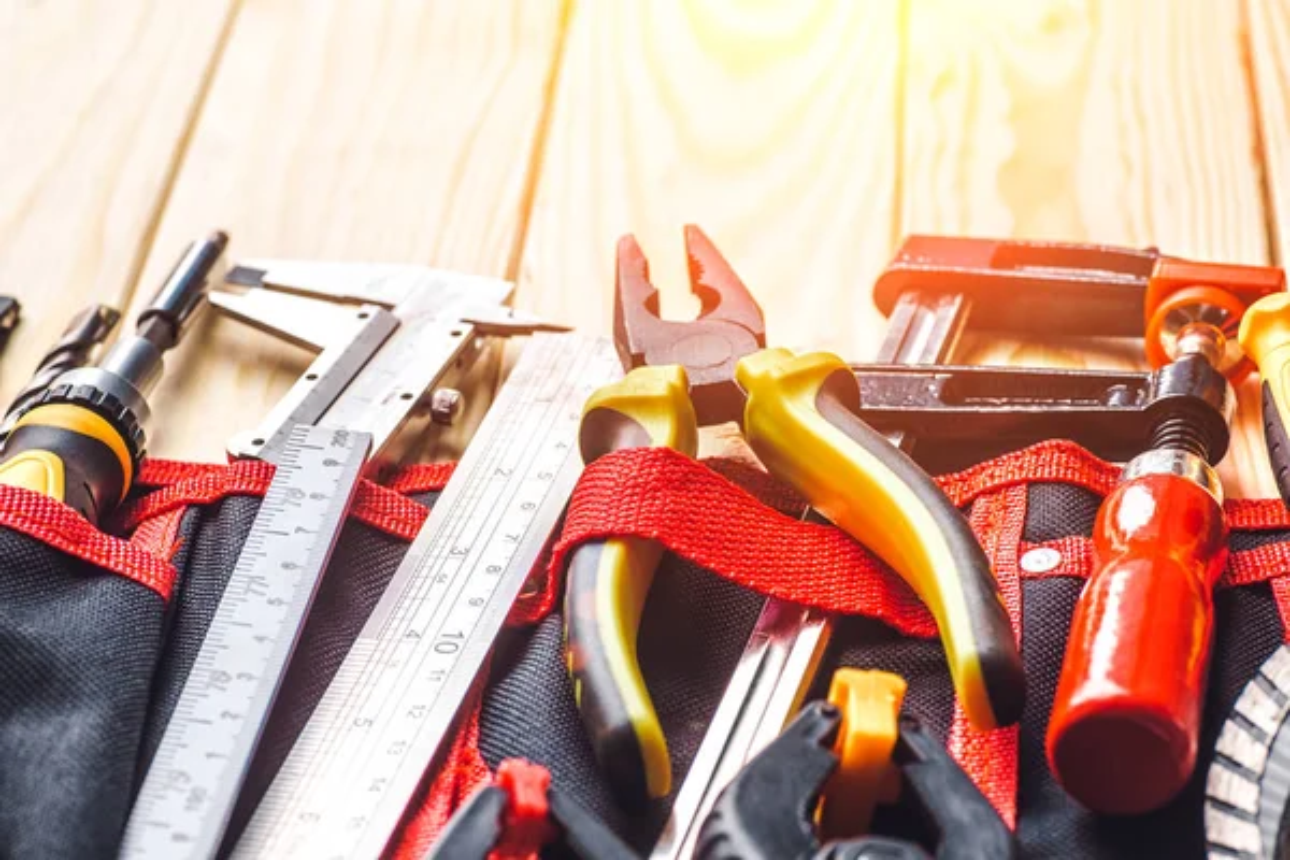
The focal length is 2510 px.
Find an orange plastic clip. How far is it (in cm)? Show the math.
Position in the image: (863, 749)
Opposite edges: (848, 837), (873, 671)
Size in pixels = sqrt((873 - 848)^2 + (837 - 671)^2) = 168 px
Physical size ≈ 4.0 cm
Distance = focal length * physical size / size in pixels = 2510 * 4.0 / 168 = 59.8 cm
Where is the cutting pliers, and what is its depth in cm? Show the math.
Position in the image: (794, 454)
Opposite edges: (618, 248), (979, 725)
Size in pixels = sqrt((979 - 618)^2 + (725 - 248)^2) = 598 px
Physical size ≈ 16.0 cm
Distance = focal length * physical size / size in pixels = 2510 * 16.0 / 598 = 67.2 cm
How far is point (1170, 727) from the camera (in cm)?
58.4
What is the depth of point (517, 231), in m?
0.877
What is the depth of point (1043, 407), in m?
0.725
